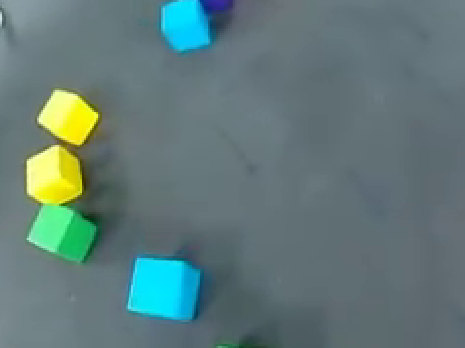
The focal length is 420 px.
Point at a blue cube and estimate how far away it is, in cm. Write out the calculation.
Pixel: (161, 288)
Edge pixels: (159, 317), (170, 259)
Span in pixels = √((170 - 159)² + (317 - 259)²) = 59 px
Real span ≈ 3.2 cm
Distance = focal length × real span / span in pixels = 420 × 3.2 / 59 = 22.8 cm
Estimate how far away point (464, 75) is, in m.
0.217
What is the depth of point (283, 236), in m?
0.235
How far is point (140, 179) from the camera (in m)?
0.287
